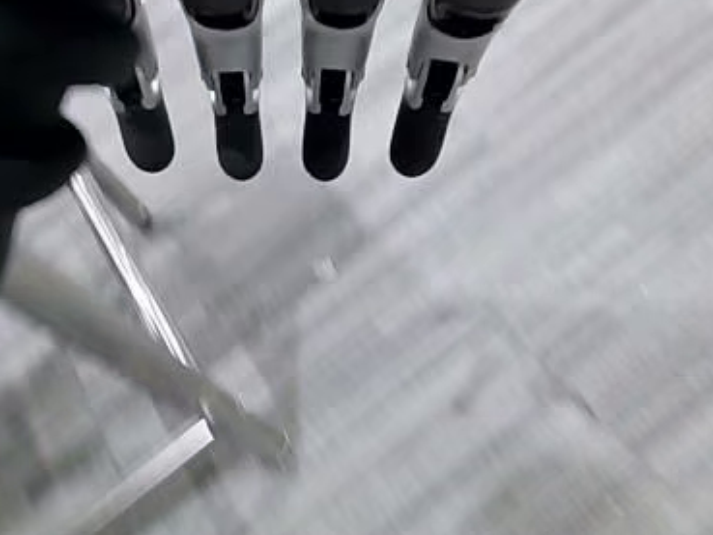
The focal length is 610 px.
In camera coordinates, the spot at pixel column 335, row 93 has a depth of 0.170 m.
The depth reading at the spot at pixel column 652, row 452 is 0.662 m.
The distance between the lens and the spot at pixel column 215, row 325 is 0.800 m.
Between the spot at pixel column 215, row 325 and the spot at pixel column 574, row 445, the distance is 0.448 m.
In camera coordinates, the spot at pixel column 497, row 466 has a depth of 0.678 m.
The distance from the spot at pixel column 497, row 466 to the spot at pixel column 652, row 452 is 0.150 m.
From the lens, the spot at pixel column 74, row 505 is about 0.717 m away.
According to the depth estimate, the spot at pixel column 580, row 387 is 0.700 m from the camera.
